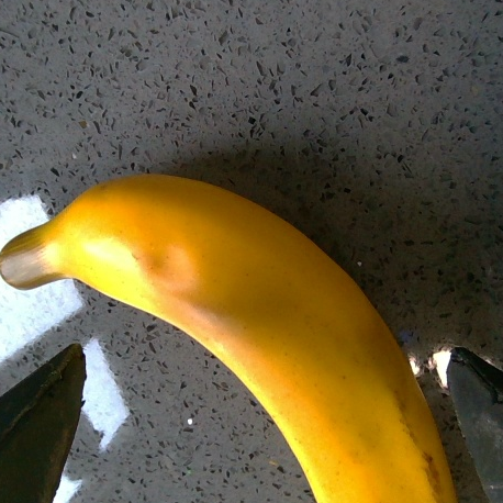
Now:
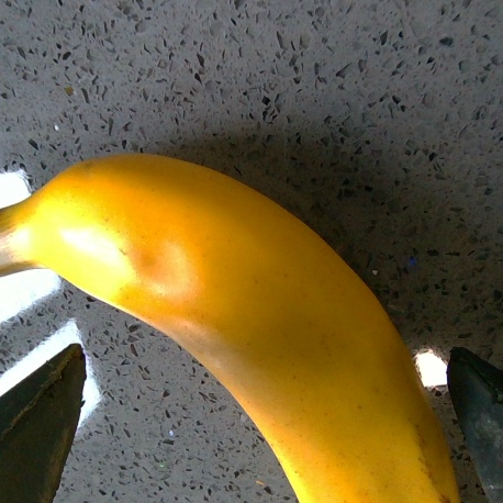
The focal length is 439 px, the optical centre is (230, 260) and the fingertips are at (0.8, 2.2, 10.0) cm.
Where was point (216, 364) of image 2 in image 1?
[220, 348]
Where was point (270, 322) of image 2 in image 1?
[262, 308]
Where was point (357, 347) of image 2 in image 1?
[337, 325]
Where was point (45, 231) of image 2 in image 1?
[70, 245]
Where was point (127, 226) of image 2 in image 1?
[138, 236]
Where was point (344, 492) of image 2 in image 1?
[338, 454]
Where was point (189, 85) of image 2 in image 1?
[185, 112]
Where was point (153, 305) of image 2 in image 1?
[164, 301]
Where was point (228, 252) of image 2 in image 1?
[223, 251]
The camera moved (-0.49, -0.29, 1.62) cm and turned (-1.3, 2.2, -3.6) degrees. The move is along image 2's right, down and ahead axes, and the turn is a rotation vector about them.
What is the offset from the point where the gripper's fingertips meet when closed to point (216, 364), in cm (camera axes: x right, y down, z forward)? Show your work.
Match in image 1: (220, 348)
Lens distortion: small
With the camera's turn undone = (220, 348) rotated by (1.3, -2.2, 3.6) degrees = (198, 337)
Disparity in y = 337 − 364 = -27 px
Pixels from centre = 337 − 260 = 77 px
Depth = (focal length × move down − pixels from centre × move ahead) ÷ disparity = (439 × (-0.29) − 77 × 1.62) ÷ (-27) = (-127.31 − 124.74) ÷ (-27) = -252.05 ÷ (-27) = 9.3 cm
Right of the camera = (x − centre x) × depth ÷ focal length = (216 − 230) × 9.3 ÷ 439 = -0.3 cm
Down from the camera = (y − centre y) × depth ÷ focal length = (364 − 260) × 9.3 ÷ 439 = 2.2 cm
From the fingertips = (right, down, depth) − fingertips = (-0.3, 2.2, 9.3) − (0.8, 2.2, 10.0) = (-1.1, 0.0, -0.7) cm
If I closed now, would that point be between the fingertips? yes
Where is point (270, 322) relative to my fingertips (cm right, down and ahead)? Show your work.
Match in image 1: (262, 308)
Lens distortion: small
With the camera's turn undone = (262, 308) rotated by (1.3, -2.2, 3.6) degrees = (242, 299)
Disparity in x = 242 − 270 = -28 px
Pixels from centre = 242 − 230 = 12 px
Depth = (focal length × move right − pixels from centre × move ahead) ÷ disparity = (439 × (-0.49) − 12 × 1.62) ÷ (-28) = (-215.11 − 19.44) ÷ (-28) = -234.55 ÷ (-28) = 8.4 cm
Right of the camera = (x − centre x) × depth ÷ focal length = (270 − 230) × 8.4 ÷ 439 = 0.8 cm
Down from the camera = (y − centre y) × depth ÷ focal length = (322 − 260) × 8.4 ÷ 439 = 1.2 cm
From the fingertips = (right, down, depth) − fingertips = (0.8, 1.2, 8.4) − (0.8, 2.2, 10.0) = (0.0, -1.0, -1.6) cm
If I closed now, would that point be between the fingertips? maybe
